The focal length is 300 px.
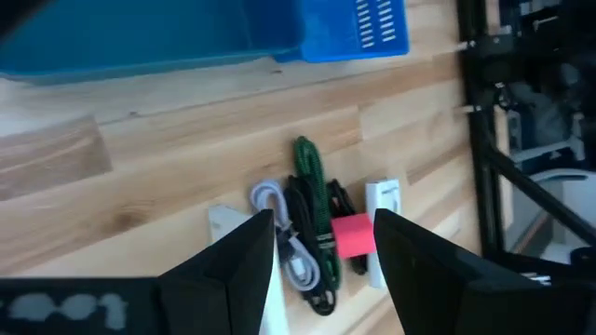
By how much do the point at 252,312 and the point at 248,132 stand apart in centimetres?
21.0

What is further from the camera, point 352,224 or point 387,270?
point 352,224

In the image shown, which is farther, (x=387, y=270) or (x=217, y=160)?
(x=217, y=160)

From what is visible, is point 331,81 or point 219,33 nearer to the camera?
point 219,33

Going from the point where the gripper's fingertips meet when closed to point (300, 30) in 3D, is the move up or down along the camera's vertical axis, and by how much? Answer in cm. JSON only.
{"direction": "up", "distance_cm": 12.2}

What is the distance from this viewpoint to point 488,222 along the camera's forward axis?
59.2 centimetres

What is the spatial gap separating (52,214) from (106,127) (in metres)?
0.064

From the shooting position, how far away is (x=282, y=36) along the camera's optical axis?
236 millimetres

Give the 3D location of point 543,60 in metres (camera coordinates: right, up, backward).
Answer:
(0.361, 0.164, -0.442)

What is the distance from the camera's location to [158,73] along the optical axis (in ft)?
0.728

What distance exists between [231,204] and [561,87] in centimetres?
49.0

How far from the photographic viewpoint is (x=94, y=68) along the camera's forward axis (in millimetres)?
148

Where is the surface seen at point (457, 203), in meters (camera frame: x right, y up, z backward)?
(0.281, -0.058, -0.536)

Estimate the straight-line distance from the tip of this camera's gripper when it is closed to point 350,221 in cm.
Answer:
19.9

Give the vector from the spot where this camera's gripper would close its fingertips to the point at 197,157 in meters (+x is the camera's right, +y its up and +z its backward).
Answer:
(-0.093, 0.029, -0.134)

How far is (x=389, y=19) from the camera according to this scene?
12.78 inches

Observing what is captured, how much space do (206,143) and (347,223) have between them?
15.4cm

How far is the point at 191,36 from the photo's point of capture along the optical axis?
23.6cm

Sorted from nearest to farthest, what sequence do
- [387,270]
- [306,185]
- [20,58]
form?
[387,270], [20,58], [306,185]

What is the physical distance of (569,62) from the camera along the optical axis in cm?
41.0

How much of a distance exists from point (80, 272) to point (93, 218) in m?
0.036

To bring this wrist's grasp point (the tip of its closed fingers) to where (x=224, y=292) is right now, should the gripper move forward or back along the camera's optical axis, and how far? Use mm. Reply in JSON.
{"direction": "back", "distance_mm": 54}

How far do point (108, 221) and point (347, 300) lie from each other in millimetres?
274

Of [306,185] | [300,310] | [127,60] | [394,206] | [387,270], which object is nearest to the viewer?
[387,270]

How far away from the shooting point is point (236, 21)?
0.846 ft

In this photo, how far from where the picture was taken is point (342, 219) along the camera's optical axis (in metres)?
0.307

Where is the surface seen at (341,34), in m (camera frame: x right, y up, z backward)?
(0.046, 0.152, -0.336)
